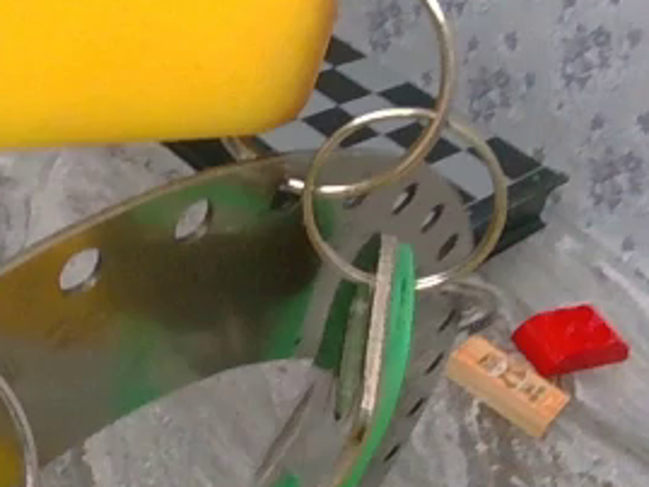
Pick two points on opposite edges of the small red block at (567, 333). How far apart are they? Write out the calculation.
True size ≈ 3.8 cm
Edges: (561, 307), (577, 372)
Apparent size = sqrt((577 - 561)^2 + (372 - 307)^2) = 67 px
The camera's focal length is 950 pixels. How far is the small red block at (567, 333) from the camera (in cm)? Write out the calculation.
Depth = focal length * true size / apparent size = 950 * 3.8 / 67 = 53.9 cm
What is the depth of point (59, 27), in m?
0.075
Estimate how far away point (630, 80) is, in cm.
62.6
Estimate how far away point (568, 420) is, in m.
0.499
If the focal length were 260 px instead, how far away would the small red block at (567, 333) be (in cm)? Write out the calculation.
Depth = focal length * true size / apparent size = 260 * 3.8 / 67 = 14.7 cm
